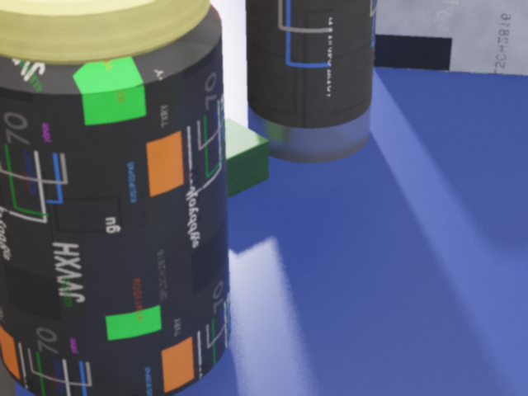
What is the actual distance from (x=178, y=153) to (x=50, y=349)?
0.07 metres

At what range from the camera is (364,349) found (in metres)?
0.34

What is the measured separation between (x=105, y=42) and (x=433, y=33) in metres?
0.25

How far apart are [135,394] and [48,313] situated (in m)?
0.04

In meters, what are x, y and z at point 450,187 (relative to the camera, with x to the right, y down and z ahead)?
(0.067, -0.004, 0.413)

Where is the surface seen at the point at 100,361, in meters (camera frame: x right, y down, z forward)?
(-0.043, 0.043, 0.303)

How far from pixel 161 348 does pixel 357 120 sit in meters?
0.15

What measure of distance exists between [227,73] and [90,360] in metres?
0.21

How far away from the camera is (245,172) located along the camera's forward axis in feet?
1.34

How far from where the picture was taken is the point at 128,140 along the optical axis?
10.55 inches

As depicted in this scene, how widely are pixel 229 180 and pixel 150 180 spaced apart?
129mm

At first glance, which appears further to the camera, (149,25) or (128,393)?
(128,393)

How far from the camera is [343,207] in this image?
0.40 metres

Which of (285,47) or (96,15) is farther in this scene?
(285,47)

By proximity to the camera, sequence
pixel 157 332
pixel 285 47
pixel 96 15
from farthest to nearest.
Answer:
pixel 285 47 > pixel 157 332 > pixel 96 15

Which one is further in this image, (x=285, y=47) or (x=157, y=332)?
(x=285, y=47)

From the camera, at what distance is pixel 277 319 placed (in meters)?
0.35

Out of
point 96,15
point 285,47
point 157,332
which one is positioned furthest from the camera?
point 285,47

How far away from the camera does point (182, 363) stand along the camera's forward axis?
313 millimetres

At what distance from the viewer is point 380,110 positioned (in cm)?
46.0

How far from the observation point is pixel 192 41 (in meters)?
0.27

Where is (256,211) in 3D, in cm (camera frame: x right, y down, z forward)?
(-0.3, 0.5, 40.1)

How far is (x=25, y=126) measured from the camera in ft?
0.87
